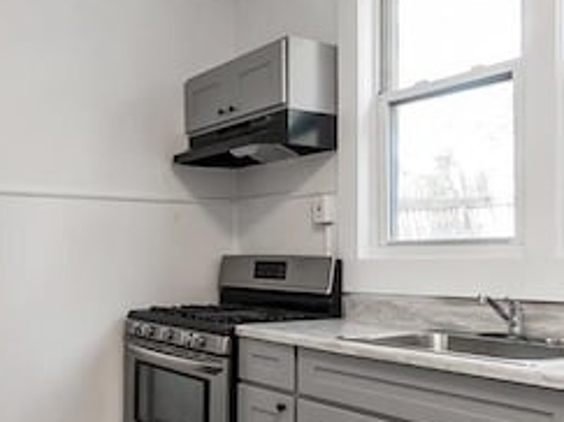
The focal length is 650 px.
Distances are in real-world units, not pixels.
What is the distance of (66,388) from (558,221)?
2.16 metres

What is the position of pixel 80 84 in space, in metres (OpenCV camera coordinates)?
(-1.02, -0.63, 3.14)

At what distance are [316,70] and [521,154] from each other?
0.97m

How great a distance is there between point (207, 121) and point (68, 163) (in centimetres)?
73

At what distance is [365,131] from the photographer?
10.1ft

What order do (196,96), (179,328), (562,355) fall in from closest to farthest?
(562,355) → (179,328) → (196,96)

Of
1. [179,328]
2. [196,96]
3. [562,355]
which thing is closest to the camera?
[562,355]

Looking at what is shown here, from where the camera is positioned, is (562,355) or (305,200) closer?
(562,355)

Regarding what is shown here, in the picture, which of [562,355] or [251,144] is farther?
[251,144]

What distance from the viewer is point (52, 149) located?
3.01 metres

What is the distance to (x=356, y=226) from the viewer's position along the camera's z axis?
306cm

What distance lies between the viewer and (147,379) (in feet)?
9.89

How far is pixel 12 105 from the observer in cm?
288

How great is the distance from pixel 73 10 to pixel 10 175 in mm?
905

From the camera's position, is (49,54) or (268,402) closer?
(268,402)

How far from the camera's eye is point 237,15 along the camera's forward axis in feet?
12.6

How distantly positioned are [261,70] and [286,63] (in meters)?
0.15

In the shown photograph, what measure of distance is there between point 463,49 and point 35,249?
6.66 feet

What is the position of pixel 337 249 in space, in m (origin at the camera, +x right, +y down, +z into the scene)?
(0.23, 0.19, 3.16)

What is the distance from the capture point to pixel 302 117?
3036 millimetres

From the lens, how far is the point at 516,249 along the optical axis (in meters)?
2.59

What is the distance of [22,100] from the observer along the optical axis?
2914 mm

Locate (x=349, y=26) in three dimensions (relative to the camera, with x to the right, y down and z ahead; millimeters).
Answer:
(264, -826, 3148)
